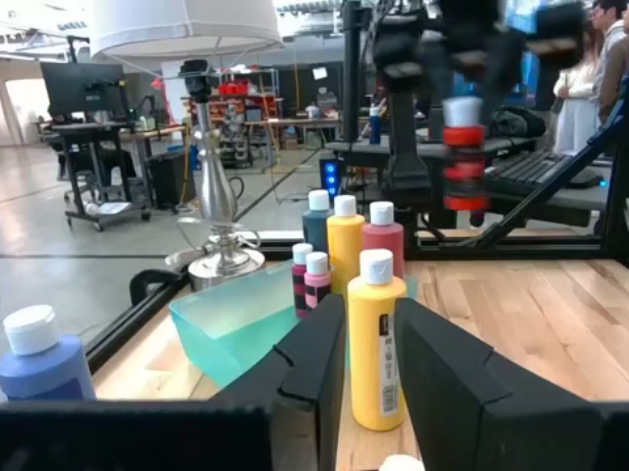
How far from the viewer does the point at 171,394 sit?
45.0 cm

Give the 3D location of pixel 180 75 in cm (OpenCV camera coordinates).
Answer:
(-19.3, -23.2, 62.1)

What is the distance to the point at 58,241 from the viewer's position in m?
3.334

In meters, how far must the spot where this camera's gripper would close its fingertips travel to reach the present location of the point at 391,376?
0.277

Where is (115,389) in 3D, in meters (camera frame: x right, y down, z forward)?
(-0.215, 0.168, 0.466)

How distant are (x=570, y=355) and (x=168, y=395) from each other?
445 mm

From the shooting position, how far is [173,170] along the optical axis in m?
3.855

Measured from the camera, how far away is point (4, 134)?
536.3cm

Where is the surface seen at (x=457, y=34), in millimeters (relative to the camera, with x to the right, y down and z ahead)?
(117, -164, 342)

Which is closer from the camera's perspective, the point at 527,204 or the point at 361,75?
the point at 527,204

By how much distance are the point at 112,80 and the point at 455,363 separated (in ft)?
13.294

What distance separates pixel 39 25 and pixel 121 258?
12.248ft

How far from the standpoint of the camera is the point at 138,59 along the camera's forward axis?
23.68 inches

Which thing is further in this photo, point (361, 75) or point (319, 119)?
point (319, 119)

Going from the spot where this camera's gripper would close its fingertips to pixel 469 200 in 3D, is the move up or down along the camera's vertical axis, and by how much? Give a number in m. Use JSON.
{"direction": "up", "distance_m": 0.051}

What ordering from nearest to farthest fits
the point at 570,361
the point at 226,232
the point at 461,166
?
1. the point at 461,166
2. the point at 570,361
3. the point at 226,232

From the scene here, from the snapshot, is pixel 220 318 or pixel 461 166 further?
pixel 220 318

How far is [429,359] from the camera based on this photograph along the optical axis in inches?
3.03

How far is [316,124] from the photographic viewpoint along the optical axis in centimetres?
488.0

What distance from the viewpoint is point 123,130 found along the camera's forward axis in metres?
3.787

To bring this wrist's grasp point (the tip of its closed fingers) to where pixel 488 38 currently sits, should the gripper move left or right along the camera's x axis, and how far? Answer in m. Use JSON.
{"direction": "right", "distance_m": 0.125}

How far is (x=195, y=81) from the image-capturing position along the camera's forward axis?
2.026 feet

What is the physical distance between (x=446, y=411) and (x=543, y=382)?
0.054ft

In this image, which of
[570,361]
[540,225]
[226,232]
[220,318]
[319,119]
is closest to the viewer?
[570,361]

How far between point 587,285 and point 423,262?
25.2 centimetres

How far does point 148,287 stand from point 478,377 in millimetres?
684

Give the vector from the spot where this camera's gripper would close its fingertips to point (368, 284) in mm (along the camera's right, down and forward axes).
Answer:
(31, 21, 241)
